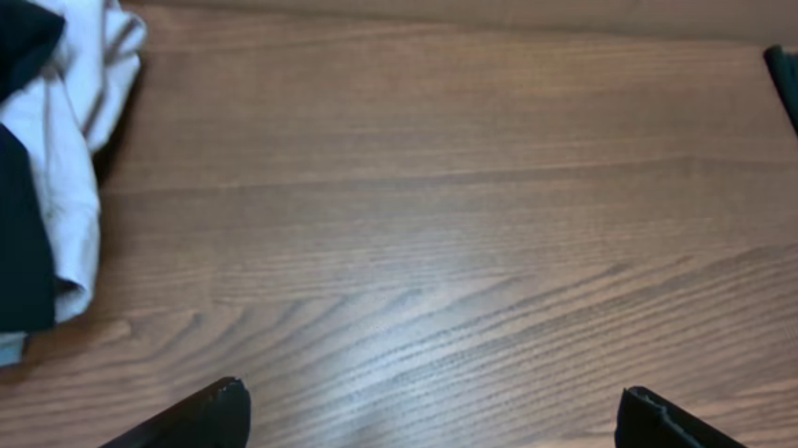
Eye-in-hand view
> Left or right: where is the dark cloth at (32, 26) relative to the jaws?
Left, that's it.
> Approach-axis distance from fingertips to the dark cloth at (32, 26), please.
Around 17.6 centimetres forward.
